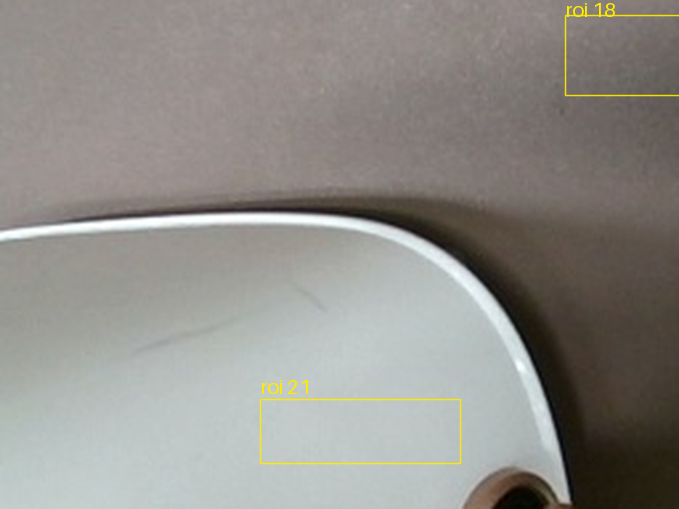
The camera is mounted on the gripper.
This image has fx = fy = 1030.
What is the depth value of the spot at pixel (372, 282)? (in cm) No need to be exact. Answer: Depth: 20cm.
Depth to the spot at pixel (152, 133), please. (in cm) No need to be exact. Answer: The spot at pixel (152, 133) sits about 29cm away.
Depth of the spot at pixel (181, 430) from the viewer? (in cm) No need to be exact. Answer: The camera is 16cm from the spot at pixel (181, 430).
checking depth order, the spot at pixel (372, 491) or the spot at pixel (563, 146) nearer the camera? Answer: The spot at pixel (372, 491), I think.
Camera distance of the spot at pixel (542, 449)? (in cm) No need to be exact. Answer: Roughly 20cm from the viewpoint.
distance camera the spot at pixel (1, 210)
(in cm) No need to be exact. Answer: About 34cm.
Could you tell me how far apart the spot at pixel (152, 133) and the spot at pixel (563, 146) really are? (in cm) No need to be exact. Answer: Looks like 12cm.
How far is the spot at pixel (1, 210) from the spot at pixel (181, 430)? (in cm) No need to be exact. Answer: ~21cm
